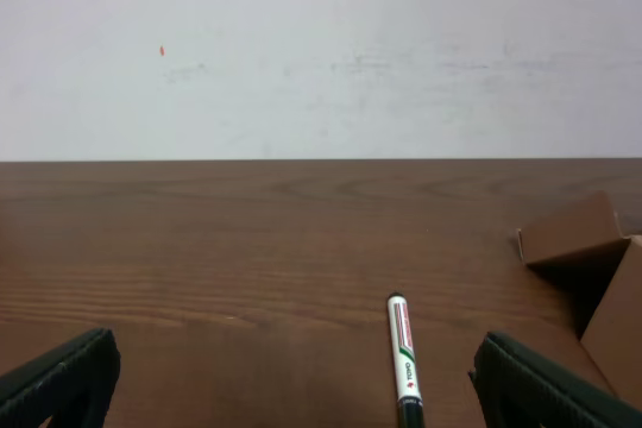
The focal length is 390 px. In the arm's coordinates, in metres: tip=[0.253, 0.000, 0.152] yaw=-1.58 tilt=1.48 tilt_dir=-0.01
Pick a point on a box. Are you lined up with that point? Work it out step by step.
Box: at (577, 238)
Where the gripper would land if lowered straight down: below the picture
Offset right in the picture ≈ 0.225 m
Offset up in the picture ≈ 0.186 m
Picture right, in the arm's axes = (cos(yaw), sin(yaw)) = (cos(-1.58), sin(-1.58)) = (-0.009, -1.000)
Picture up, in the arm's axes = (-sin(yaw), cos(yaw)) = (1.000, -0.009)
Move = offset right × picture right + offset up × picture up = 0.225 × (-0.009, -1.000) + 0.186 × (1.000, -0.009) = (0.184, -0.227) m
New position = tip + move = (0.253, 0.000) + (0.184, -0.227) = (0.437, -0.227) m
Distance to move = √(0.184² + (-0.227)²) = 0.292 m
Lined up (within 0.02 m)? 0.292 ≥ 0.02, so no
